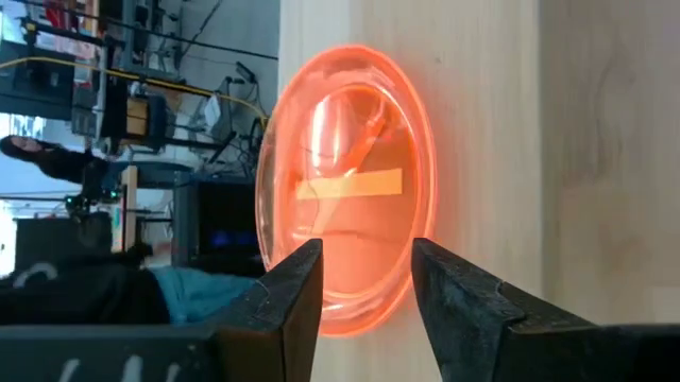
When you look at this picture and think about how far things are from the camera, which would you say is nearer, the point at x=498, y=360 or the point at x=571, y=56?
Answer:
The point at x=498, y=360.
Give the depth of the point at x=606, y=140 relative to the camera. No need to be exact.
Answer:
Roughly 22 cm.
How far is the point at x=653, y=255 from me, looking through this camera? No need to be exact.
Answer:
Roughly 20 cm.
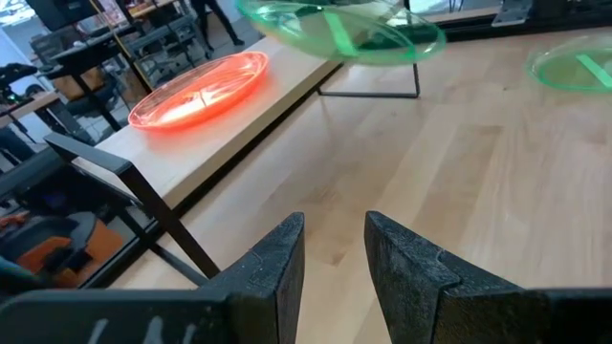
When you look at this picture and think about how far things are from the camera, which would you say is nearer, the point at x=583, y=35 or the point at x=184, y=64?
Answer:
The point at x=583, y=35.
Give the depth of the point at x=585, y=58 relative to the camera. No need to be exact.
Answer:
Roughly 42 cm.
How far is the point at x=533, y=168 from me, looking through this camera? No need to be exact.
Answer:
Roughly 31 cm.
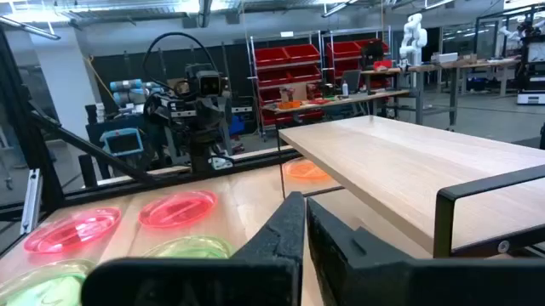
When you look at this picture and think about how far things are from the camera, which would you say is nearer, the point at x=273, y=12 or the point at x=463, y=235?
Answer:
The point at x=463, y=235.
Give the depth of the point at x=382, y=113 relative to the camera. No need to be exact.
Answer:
Roughly 408 cm.
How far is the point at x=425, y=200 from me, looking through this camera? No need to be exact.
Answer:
Roughly 20 cm.
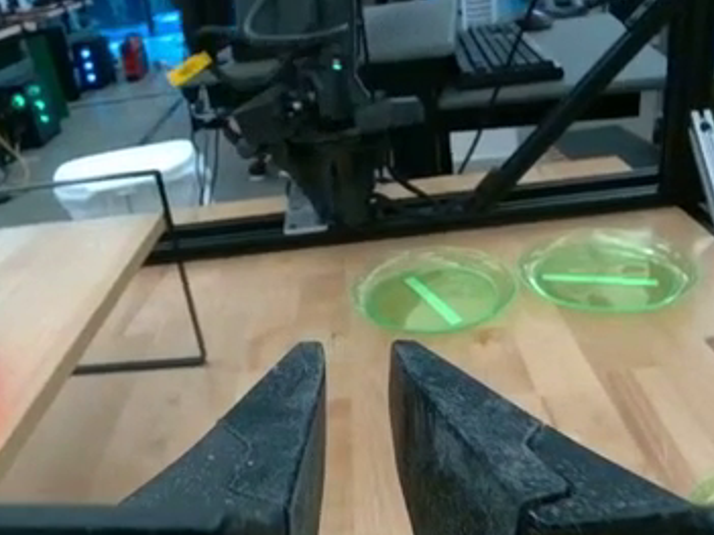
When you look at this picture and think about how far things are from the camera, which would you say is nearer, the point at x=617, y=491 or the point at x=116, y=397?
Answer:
The point at x=617, y=491.
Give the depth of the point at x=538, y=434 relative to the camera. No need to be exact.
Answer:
Roughly 7 cm.
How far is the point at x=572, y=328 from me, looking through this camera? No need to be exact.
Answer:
Roughly 57 cm.
